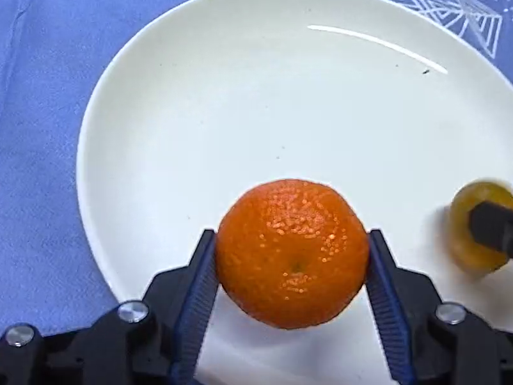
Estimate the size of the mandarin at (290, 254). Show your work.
Real span ≈ 4.1 cm
Edges: (215, 254), (368, 254)
Apparent span = 368 - 215 = 153 px
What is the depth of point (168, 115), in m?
0.193
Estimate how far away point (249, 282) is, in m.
0.093
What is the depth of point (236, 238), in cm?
9.8
